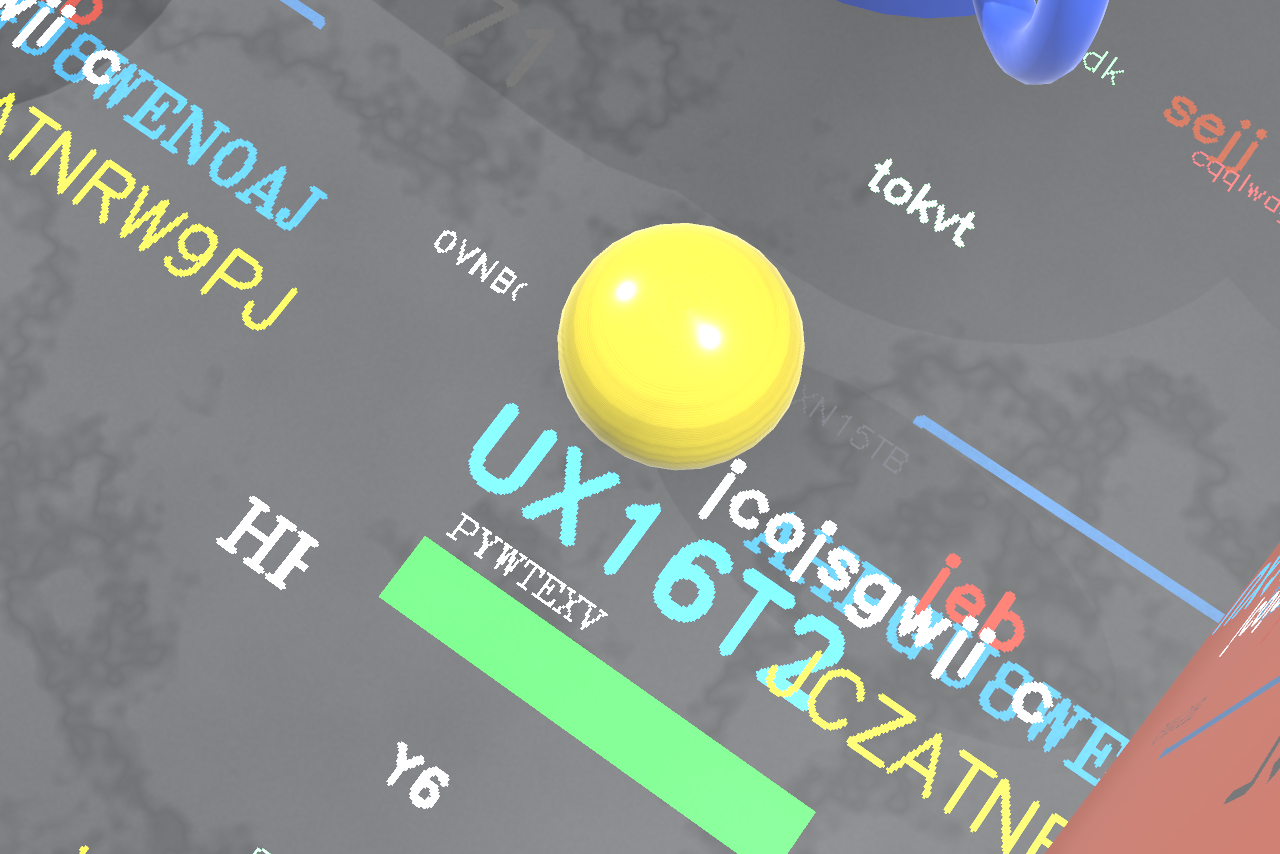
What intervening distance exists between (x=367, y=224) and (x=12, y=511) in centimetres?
7.7

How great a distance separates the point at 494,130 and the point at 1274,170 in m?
0.137

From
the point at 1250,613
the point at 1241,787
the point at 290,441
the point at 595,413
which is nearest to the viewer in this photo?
the point at 1241,787

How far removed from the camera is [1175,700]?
0.330 metres

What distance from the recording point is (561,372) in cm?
34.8

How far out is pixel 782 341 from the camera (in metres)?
0.339

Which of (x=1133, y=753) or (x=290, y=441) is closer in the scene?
(x=1133, y=753)

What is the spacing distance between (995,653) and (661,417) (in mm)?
71

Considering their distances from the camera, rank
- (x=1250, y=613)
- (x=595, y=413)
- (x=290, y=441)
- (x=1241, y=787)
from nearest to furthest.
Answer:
(x=1241, y=787) → (x=1250, y=613) → (x=595, y=413) → (x=290, y=441)

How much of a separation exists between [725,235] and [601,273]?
0.069ft

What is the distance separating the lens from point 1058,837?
34.4 cm

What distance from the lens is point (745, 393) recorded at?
0.336 metres

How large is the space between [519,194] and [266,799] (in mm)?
112

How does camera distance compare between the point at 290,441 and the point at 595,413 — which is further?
the point at 290,441

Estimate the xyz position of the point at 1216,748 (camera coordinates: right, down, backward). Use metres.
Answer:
(0.065, 0.036, -0.245)

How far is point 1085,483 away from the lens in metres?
0.365

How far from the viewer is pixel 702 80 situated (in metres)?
0.387

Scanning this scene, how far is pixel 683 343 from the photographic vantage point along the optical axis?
33.1 cm

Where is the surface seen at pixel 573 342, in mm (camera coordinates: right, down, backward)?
(-10, -13, -341)

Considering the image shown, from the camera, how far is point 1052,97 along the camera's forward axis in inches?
15.20

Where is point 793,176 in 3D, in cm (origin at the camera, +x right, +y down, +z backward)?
(2.7, -4.4, -38.2)

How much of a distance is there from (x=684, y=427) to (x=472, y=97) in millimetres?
85

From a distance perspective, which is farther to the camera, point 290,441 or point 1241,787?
point 290,441
